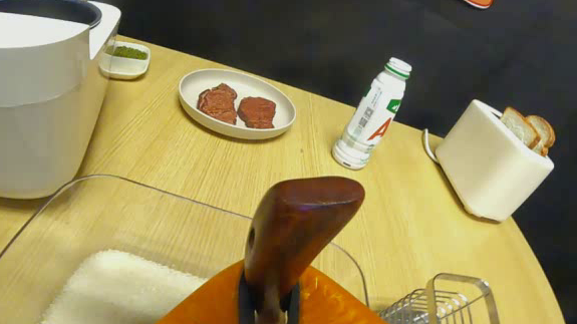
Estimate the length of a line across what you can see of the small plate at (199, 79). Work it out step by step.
Physical size ~ 20.4 cm
Edge pixels: (179, 92), (294, 117)
Size in the image = sqrt((294 - 179)**2 + (117 - 92)**2) = 118 px
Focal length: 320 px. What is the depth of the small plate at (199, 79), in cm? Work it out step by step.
Depth = focal length * physical size / size in the image = 320 * 20.4 / 118 = 55.3 cm
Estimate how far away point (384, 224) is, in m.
0.39
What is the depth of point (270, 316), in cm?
9.9
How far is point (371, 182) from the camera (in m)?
0.47
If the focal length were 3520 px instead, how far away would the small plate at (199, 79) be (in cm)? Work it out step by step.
Depth = focal length * physical size / size in the image = 3520 * 20.4 / 118 = 608.5 cm
